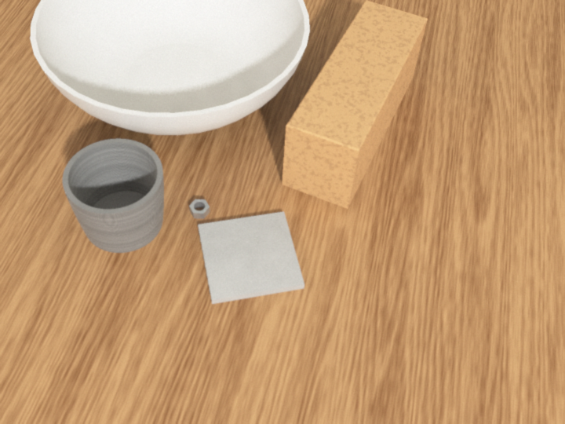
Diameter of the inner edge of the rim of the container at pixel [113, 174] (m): 0.044
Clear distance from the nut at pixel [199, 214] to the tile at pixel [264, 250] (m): 0.006
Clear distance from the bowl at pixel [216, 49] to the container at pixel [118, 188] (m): 0.011
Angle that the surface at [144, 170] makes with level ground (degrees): 85
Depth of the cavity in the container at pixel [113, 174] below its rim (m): 0.036
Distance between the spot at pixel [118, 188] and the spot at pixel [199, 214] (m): 0.049
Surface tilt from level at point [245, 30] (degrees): 39
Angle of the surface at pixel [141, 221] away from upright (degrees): 5
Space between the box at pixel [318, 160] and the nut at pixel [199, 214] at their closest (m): 0.045
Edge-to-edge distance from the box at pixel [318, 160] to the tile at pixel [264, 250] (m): 0.020
